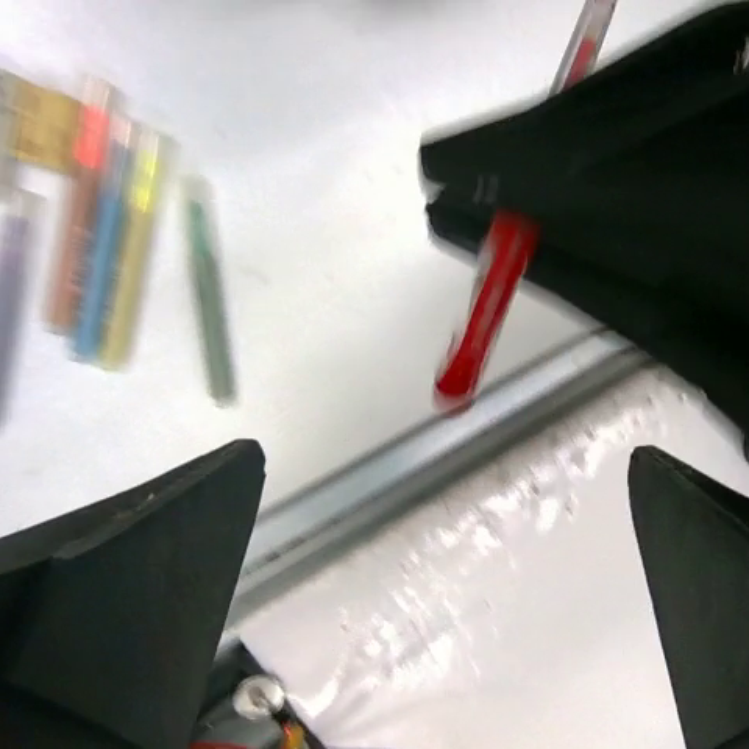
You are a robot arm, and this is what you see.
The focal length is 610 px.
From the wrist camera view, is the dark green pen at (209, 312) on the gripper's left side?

yes

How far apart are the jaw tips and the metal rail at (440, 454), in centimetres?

Around 24.9 cm, I'd say.

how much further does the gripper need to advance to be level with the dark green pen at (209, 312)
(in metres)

Something like 0.149 m.

